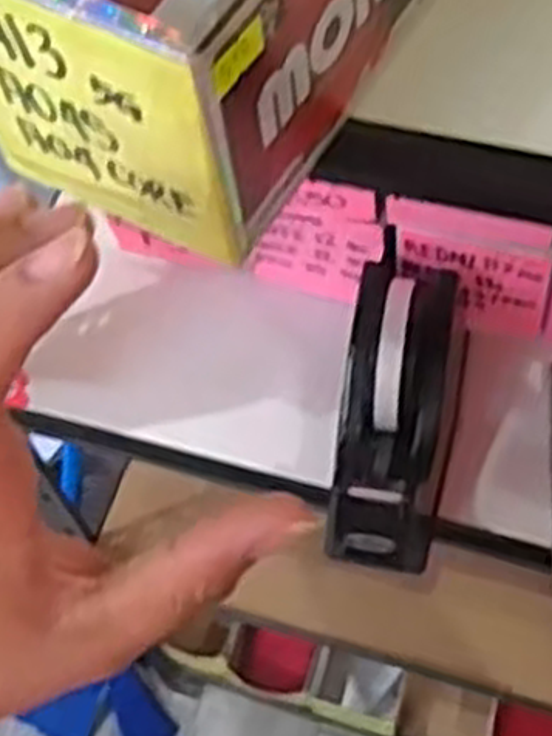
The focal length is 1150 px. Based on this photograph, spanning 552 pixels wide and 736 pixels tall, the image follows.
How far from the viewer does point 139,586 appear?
30.0 centimetres

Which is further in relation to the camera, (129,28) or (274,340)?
(274,340)

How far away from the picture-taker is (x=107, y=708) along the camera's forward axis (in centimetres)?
145.5

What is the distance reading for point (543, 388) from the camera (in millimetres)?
709

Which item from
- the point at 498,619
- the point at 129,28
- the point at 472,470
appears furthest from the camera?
the point at 498,619

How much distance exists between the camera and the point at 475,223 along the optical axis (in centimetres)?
65.3

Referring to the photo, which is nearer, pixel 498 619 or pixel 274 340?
pixel 274 340

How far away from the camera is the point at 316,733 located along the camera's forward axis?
1.434m

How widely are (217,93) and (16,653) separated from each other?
0.151 meters

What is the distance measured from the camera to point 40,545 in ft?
1.001

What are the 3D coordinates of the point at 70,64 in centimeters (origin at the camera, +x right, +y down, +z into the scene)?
(-5.5, -8.2, 30.2)

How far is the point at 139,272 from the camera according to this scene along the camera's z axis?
0.793 meters

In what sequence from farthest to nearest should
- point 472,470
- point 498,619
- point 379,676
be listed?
point 379,676, point 498,619, point 472,470

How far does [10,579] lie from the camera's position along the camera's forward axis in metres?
0.292

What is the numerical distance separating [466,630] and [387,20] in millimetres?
755

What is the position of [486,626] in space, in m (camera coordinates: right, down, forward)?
(0.182, 0.222, 1.023)

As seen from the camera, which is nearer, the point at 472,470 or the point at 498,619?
the point at 472,470

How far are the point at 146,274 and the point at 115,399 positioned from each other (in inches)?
3.87

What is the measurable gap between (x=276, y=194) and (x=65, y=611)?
136 millimetres

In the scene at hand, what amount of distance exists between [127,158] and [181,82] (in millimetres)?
51

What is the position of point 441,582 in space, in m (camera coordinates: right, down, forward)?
(0.145, 0.185, 1.028)

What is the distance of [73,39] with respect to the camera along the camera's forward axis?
29.4 centimetres

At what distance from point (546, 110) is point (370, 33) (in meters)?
0.064
